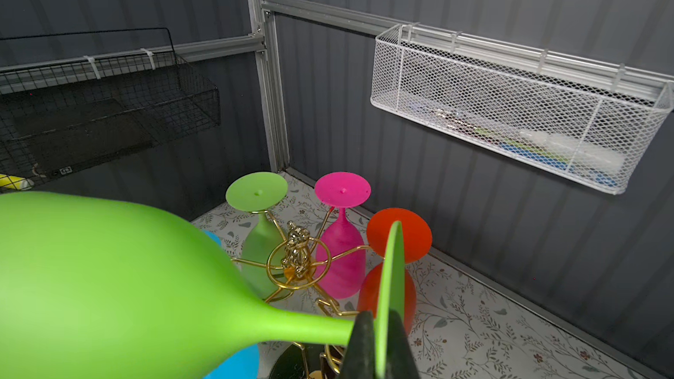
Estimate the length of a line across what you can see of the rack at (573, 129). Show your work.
Physical size ≈ 37.8 cm
Edge pixels: (375, 43), (649, 142)
Apparent size = √((649 − 375)² + (142 − 43)²) = 291 px
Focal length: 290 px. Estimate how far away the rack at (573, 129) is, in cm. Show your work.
Depth = focal length × physical size ÷ apparent size = 290 × 37.8 ÷ 291 = 37.7 cm
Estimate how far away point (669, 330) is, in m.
0.504
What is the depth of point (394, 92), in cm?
48.6
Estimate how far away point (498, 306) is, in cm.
60.7
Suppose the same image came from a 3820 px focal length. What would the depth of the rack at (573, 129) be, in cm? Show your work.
Depth = focal length × physical size ÷ apparent size = 3820 × 37.8 ÷ 291 = 496.2 cm
